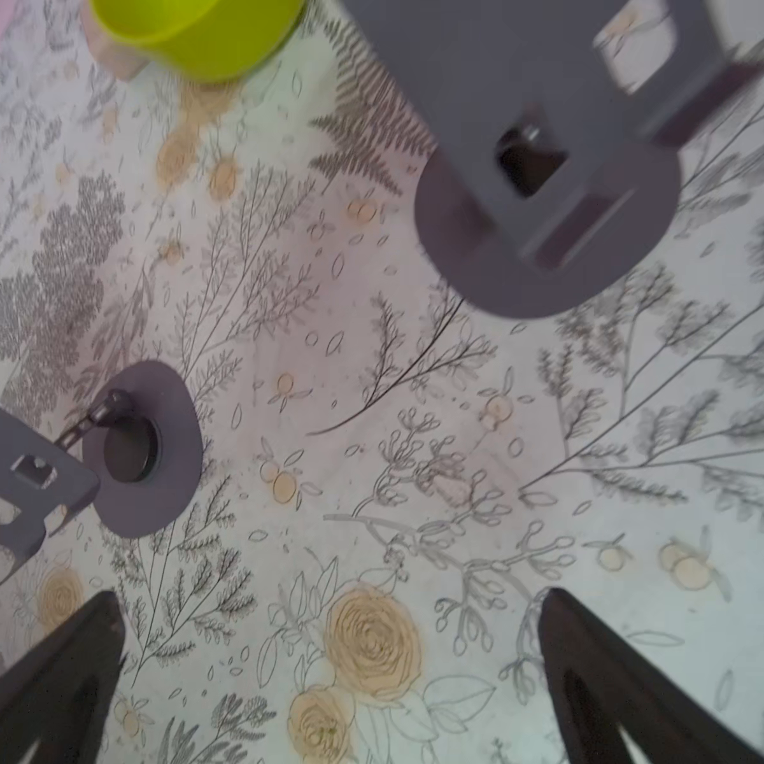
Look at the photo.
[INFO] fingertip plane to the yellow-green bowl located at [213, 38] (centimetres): 15.7
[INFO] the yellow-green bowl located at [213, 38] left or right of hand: left
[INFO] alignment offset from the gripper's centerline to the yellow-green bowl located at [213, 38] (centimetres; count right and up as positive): (-4.6, 12.3)
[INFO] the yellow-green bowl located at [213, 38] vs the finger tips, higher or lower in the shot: higher
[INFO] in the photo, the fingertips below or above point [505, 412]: below
